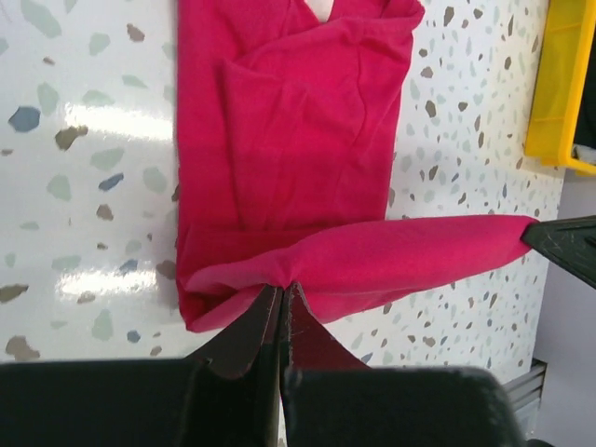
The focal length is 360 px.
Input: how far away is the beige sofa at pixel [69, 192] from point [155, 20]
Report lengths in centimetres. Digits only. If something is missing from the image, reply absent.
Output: absent
Input: how far away is point [257, 123] from the camera in this shot
Report lengths in centimetres. Digits only.
Output: 26.8
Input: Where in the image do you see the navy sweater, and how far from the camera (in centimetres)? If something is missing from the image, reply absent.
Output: absent
